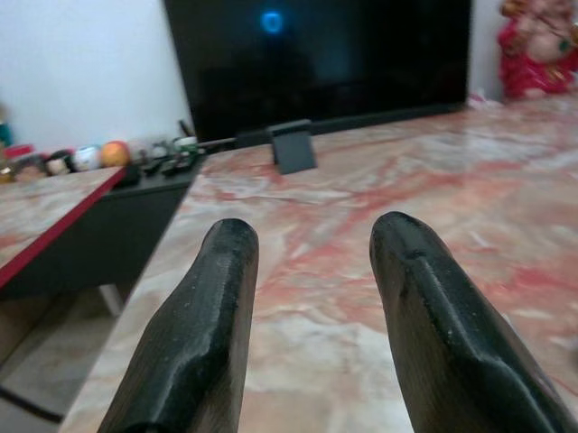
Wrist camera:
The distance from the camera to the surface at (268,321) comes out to 30.0 centimetres.
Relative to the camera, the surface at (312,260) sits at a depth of 37.4 centimetres.
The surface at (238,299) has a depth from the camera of 6.8 centimetres.
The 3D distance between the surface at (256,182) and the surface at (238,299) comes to 55.9 centimetres.
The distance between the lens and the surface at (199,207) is 55.7 centimetres.
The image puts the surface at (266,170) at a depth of 67.5 centimetres.
